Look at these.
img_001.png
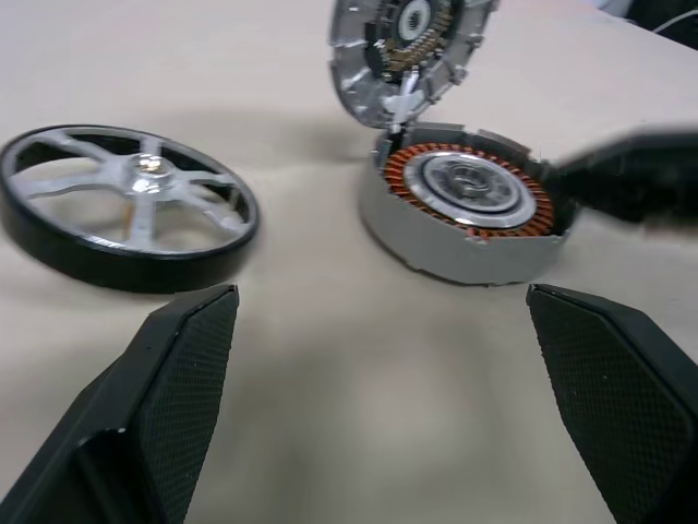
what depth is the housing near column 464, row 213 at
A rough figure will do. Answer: Close to 17 centimeters.
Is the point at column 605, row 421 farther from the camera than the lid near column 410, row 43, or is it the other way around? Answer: That's the lid near column 410, row 43.
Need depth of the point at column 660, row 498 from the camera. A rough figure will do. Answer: It's 6 centimeters away.
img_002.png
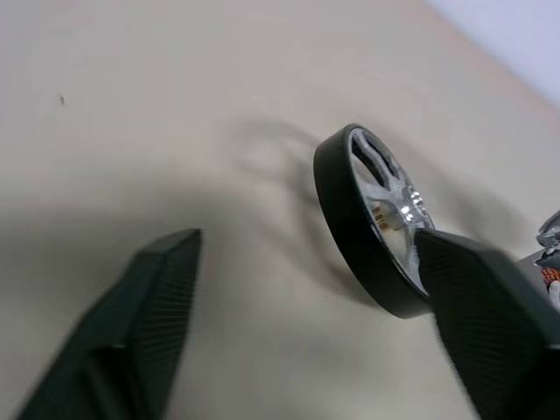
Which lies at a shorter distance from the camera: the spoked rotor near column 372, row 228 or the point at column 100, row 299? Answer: Looks like the point at column 100, row 299.
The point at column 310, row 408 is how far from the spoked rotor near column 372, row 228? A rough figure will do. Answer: The distance is about 6 centimeters.
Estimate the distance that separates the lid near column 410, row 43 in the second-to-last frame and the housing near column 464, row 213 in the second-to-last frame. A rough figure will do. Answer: Estimated: 8 centimeters.
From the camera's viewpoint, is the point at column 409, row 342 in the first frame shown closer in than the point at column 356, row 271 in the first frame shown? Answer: yes
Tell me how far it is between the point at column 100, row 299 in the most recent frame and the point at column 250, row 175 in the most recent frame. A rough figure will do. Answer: approx 10 centimeters
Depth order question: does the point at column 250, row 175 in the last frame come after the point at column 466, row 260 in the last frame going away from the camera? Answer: yes
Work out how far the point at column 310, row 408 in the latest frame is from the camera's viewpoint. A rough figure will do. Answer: Around 10 centimeters.
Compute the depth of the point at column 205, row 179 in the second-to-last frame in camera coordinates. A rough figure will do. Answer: About 17 centimeters from the camera.
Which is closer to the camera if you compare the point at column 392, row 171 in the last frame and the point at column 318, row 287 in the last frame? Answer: The point at column 318, row 287 in the last frame, it seems.
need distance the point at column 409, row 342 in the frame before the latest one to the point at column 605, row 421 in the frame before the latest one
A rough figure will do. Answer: Estimated: 8 centimeters.
